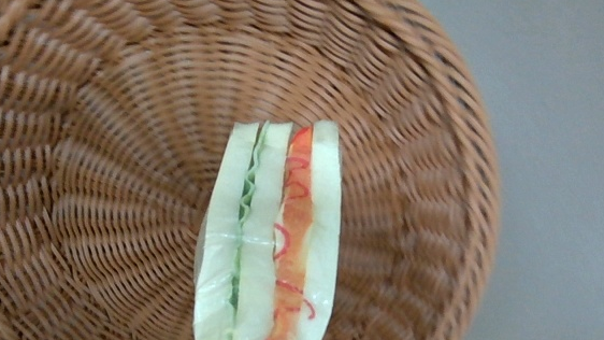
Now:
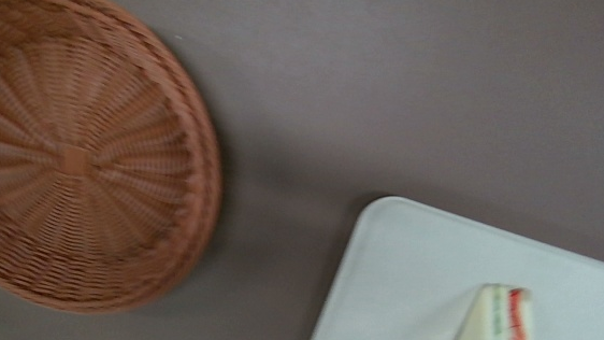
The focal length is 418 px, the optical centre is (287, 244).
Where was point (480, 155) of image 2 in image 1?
out of view
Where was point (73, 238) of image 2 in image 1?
[168, 323]
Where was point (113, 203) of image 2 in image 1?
hidden
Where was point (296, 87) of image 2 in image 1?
[573, 203]
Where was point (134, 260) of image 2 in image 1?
out of view
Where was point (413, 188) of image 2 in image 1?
out of view
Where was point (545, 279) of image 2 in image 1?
out of view
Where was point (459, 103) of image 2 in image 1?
out of view
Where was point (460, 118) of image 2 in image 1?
out of view
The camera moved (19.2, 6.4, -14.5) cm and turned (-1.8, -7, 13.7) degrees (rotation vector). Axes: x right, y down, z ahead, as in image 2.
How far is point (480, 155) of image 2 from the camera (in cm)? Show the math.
In image 1: out of view, so can't triangulate
Estimated depth ≈ 39.7 cm
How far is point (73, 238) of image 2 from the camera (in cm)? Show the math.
In image 1: (168, 323)
Lens distortion: small
Without the rotation = (168, 323) rotated by (1.8, 7, -13.7) degrees = (241, 327)
Disparity in x = 241 − 73 = 168 px
Pixels from centre = 241 − 287 = -46 px
Depth = (focal length × move right − pixels from centre × move ahead) ÷ disparity = (418 × 19.2 − (-46) × (-14.5)) ÷ 168 = (8025.6 − 667) ÷ 168 = 7358.6 ÷ 168 = 43.8 cm
